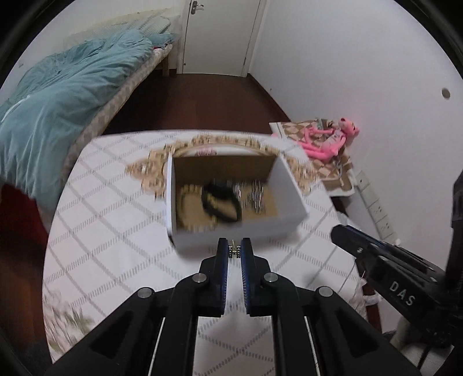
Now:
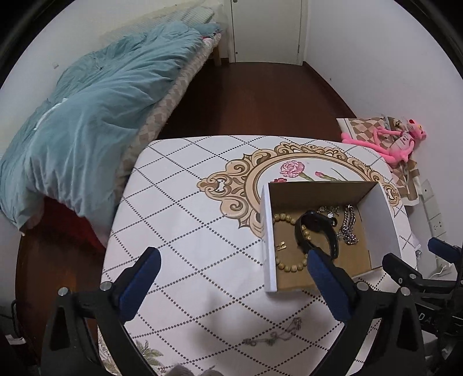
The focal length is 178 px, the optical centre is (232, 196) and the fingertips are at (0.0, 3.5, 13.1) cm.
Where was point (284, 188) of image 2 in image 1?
[190, 163]
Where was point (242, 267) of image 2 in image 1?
[154, 230]
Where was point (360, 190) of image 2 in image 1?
[262, 164]
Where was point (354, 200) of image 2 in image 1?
[261, 175]
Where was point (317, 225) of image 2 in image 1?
[222, 193]
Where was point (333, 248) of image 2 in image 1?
[238, 213]
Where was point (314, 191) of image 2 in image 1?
[217, 165]
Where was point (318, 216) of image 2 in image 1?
[221, 185]
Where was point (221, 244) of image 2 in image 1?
[139, 214]
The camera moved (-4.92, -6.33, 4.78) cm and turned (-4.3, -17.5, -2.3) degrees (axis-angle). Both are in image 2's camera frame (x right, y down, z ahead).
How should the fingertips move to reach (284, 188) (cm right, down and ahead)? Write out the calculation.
In image 1: (190, 163)
Lens distortion: too large to triangulate
Estimated depth ≈ 20.9 cm
Right of the camera = (x − centre x) × depth ÷ focal length = (284 − 232) × 20.9 ÷ 178 = 6.1 cm
Down from the camera = (y − centre y) × depth ÷ focal length = (188 − 196) × 20.9 ÷ 178 = -0.9 cm
From the fingertips = (right, down, depth) − fingertips = (6.1, -0.9, 20.9) − (0.0, 3.5, 13.1) = (6.1, -4.4, 7.8) cm
Would closing now pinch that exact spot? no
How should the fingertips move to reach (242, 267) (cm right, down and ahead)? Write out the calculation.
In image 1: (154, 230)
Lens distortion: small
Without the rotation = (154, 230) rotated by (4.3, 17.5, 2.3) degrees = (212, 212)
Disparity in y = 212 − 267 = -55 px
Pixels from centre = 212 − 196 = 16 px
Depth = (focal length × move down − pixels from centre × move ahead) ÷ disparity = (178 × (-6.33) − 16 × 4.78) ÷ (-55) = (-1126.74 − 76.48) ÷ (-55) = -1203.22 ÷ (-55) = 21.9 cm
Right of the camera ≈ 1.2 cm
Down from the camera ≈ 9.2 cm
From the fingertips = (right, down, depth) − fingertips = (1.2, 9.2, 21.9) − (0.0, 3.5, 13.1) = (1.2, 5.7, 8.8) cm
Would closing now pinch that exact spot? no
